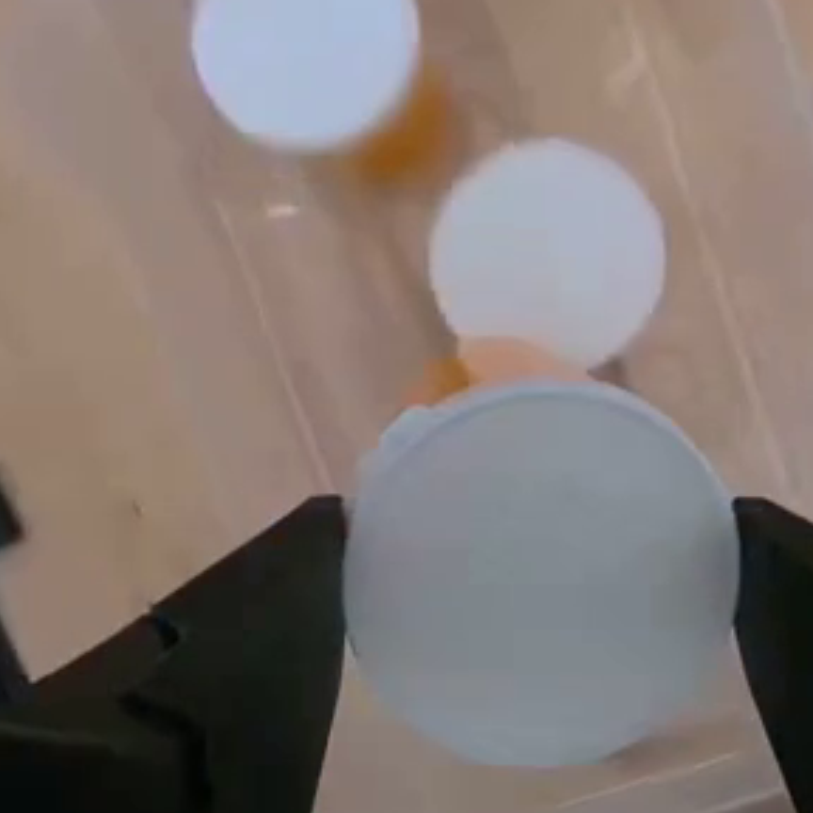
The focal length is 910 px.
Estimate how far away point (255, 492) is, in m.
0.259
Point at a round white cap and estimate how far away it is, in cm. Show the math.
Pixel: (540, 554)
Edges: (542, 385), (542, 763)
Size in pixels = 763 - 385 = 378 px
Real size ≈ 4.4 cm
Depth = focal length * real size / size in pixels = 910 * 4.4 / 378 = 10.6 cm
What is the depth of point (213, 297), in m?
0.254
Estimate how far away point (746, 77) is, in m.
0.237
